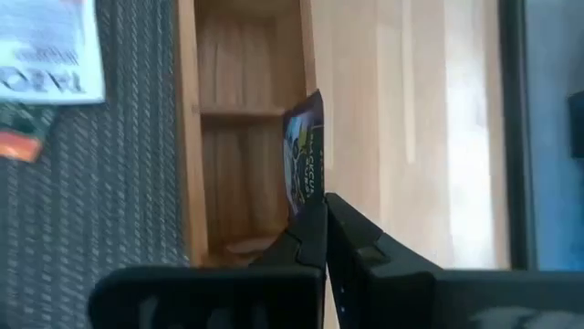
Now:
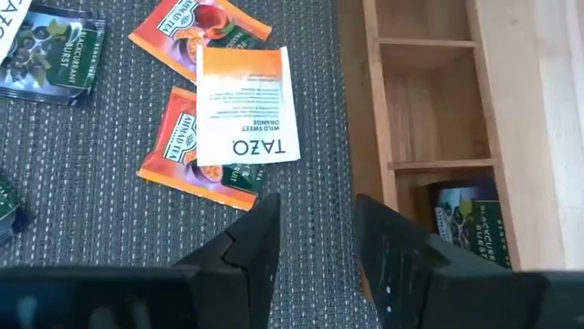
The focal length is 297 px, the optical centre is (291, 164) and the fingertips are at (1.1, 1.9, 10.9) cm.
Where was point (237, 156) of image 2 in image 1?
[10, 92]
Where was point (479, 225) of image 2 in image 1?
[308, 158]
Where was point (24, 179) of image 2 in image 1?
out of view
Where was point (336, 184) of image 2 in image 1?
[157, 134]
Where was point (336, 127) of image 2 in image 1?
[159, 70]
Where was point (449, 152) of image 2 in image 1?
[280, 102]
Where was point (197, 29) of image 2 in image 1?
out of view
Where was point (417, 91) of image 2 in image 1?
[254, 42]
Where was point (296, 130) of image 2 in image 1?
[101, 67]
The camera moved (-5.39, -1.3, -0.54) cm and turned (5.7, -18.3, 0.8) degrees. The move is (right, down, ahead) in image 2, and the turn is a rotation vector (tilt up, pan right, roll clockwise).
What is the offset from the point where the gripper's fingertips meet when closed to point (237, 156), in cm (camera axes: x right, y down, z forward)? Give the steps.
Same point in image 1: (10, 92)
Lens distortion: small
Corrected for the turn = (10, 92) rotated by (-5.7, 18.3, -0.8) degrees = (154, 136)
Disparity in x = 154 - 237 = -83 px
Pixels from centre = 154 - 291 = -137 px
Depth = (focal length * move right - pixels from centre * move ahead) / disparity = (297 * (-5.39) - (-137) * (-0.54)) / (-83) = (-1600.83 - 73.98) / (-83) = -1674.81 / (-83) = 20.2 cm
Right of the camera = (x - centre x) * depth / focal length = (237 - 291) * 20.2 / 297 = -3.7 cm
Down from the camera = (y - centre y) * depth / focal length = (156 - 164) * 20.2 / 297 = -0.5 cm
From the fingertips = (right, down, depth) - fingertips = (-3.7, -0.5, 20.2) - (1.1, 1.9, 10.9) = (-4.8, -2.4, 9.3) cm
Between the fingers? no
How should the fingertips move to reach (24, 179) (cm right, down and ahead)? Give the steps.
Same point in image 1: out of view, so can't triangulate
Estimated depth: about 18.4 cm
Right of the camera: about -16.8 cm
Down from the camera: about 0.9 cm
From the fingertips = (right, down, depth) - fingertips = (-16.8, 0.9, 18.4) - (1.1, 1.9, 10.9) = (-17.9, -1.0, 7.5) cm
Between the fingers? no
